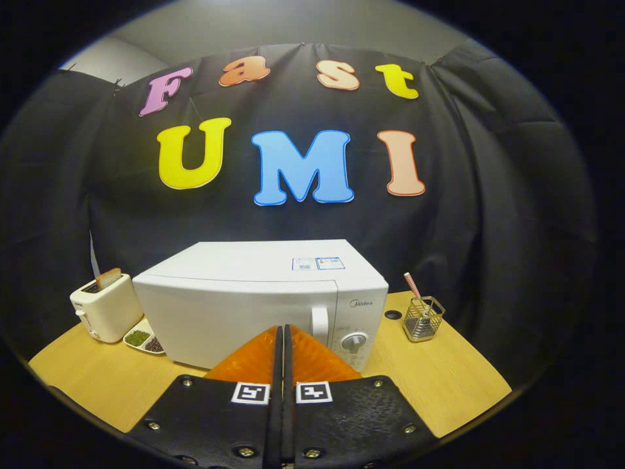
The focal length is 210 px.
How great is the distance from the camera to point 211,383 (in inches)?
2.30

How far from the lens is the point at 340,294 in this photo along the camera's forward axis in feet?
0.834

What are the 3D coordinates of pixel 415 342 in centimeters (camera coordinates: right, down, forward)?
(25.3, 28.7, 40.1)

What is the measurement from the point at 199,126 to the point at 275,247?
62.8 cm

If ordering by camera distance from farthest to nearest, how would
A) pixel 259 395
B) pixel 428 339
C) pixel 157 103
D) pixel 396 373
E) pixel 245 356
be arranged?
pixel 157 103 → pixel 428 339 → pixel 396 373 → pixel 245 356 → pixel 259 395

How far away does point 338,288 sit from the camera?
254 millimetres

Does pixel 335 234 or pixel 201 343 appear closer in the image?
pixel 201 343

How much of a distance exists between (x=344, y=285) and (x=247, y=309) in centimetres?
12.9

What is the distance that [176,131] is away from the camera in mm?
610

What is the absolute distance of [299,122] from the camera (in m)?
0.651

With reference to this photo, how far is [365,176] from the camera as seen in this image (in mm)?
693

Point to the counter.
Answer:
[439, 384]

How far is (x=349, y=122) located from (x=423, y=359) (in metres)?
0.835

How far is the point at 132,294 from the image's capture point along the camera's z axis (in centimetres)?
44.5

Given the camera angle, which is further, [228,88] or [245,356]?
[228,88]

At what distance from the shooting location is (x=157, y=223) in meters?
0.643

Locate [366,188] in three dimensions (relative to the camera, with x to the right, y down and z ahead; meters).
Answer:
(0.188, -0.179, 0.698)

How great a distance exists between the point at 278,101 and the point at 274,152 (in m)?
0.246
